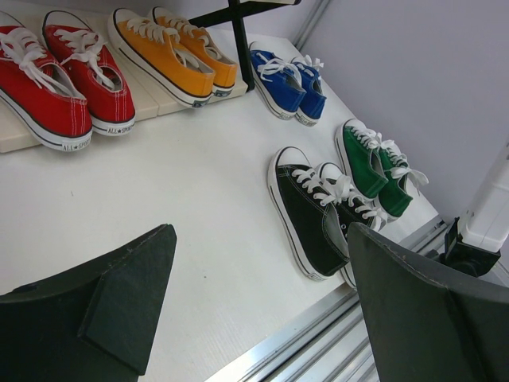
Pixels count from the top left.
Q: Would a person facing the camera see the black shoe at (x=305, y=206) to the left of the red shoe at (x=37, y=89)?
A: yes
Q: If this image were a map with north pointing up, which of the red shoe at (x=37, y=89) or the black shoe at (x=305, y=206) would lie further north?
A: the red shoe
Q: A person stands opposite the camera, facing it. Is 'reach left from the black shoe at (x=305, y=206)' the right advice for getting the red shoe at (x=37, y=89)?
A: no
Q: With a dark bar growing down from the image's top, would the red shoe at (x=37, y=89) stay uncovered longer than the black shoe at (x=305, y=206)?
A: no
